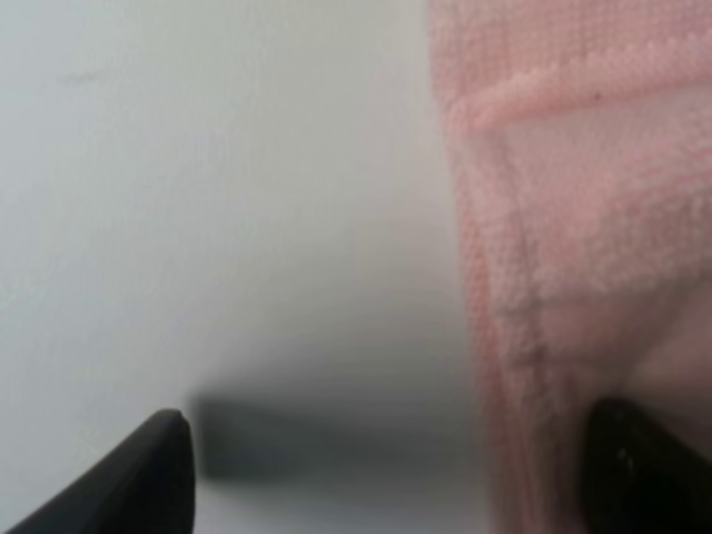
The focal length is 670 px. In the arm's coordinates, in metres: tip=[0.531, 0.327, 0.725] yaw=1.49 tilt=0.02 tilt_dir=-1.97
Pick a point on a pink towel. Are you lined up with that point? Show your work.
Pink towel: at (576, 100)
Where the gripper would land: (381, 435)
Error right in the picture ~ 0.028 m
Error up in the picture ~ 0.060 m
Picture right, in the arm's axes = (cos(yaw), sin(yaw)) = (cos(1.49), sin(1.49)) = (0.081, 0.997)
Picture up, in the arm's axes = (-sin(yaw), cos(yaw)) = (-0.997, 0.081)
Move = error right * picture right + error up * picture up = 0.028 * (0.081, 0.997) + 0.060 * (-0.997, 0.081) = (-0.058, 0.033) m
Goal = tip + move = (0.531, 0.327) + (-0.058, 0.033) = (0.473, 0.360) m
Distance to move = sqrt((-0.058)**2 + 0.033**2) = 0.067 m
Lined up (within 0.02 m)? 0.067 >= 0.02, so no
